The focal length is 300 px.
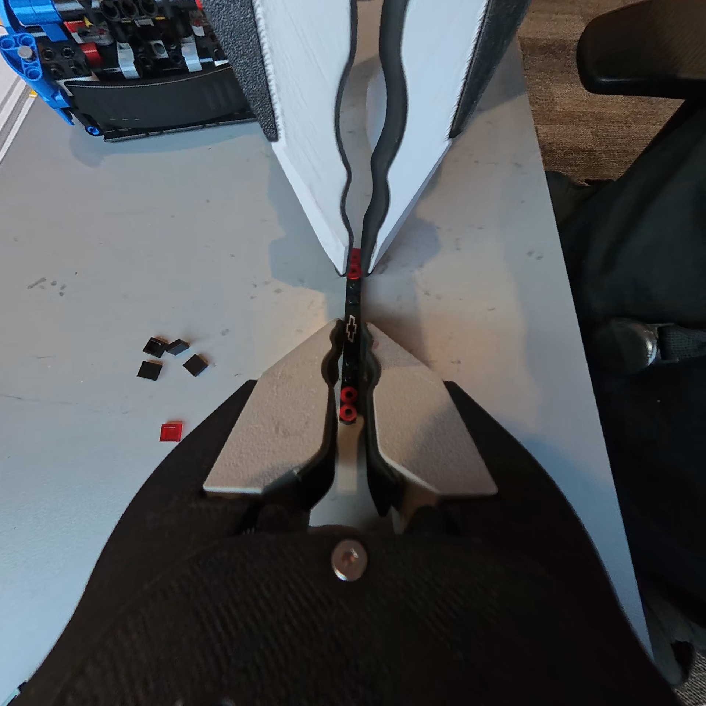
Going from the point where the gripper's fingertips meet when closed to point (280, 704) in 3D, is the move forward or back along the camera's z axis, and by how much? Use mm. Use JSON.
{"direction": "back", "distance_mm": 115}

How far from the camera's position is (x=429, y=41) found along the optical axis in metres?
0.084

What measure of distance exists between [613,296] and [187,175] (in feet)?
0.825

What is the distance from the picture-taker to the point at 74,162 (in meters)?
0.166

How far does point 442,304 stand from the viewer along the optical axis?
16.1 cm

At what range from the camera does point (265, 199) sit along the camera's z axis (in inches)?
6.65

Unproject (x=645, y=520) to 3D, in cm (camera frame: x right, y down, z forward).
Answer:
(16.1, 9.2, 16.3)

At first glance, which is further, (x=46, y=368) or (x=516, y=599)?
(x=46, y=368)

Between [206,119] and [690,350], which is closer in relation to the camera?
[690,350]

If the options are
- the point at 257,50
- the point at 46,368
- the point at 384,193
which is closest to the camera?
the point at 257,50

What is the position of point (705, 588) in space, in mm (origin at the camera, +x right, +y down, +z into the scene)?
(185, 124, 156)

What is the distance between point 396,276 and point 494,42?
92mm

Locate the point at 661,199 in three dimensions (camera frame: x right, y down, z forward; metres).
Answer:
(0.167, -0.083, 0.160)

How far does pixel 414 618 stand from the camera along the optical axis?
4.3 centimetres

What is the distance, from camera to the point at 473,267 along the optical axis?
0.167 meters

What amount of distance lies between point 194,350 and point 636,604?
23.6 centimetres

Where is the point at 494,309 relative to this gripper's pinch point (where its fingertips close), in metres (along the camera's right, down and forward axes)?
(0.078, -0.009, 0.010)

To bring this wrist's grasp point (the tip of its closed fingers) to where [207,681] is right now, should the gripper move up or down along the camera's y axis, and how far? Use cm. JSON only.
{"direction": "down", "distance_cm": 5.7}

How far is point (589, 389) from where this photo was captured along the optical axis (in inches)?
6.09

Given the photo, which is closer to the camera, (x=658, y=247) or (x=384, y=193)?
(x=384, y=193)

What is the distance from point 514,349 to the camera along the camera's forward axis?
0.158 metres

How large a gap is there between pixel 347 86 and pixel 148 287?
176mm

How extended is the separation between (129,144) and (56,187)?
4.5 centimetres

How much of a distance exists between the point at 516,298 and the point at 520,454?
0.119m

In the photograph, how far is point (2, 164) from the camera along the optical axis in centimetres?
16.3

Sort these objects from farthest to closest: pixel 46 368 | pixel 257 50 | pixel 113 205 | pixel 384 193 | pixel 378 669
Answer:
pixel 113 205
pixel 46 368
pixel 384 193
pixel 257 50
pixel 378 669

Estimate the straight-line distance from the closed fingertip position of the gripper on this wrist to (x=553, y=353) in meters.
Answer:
0.109
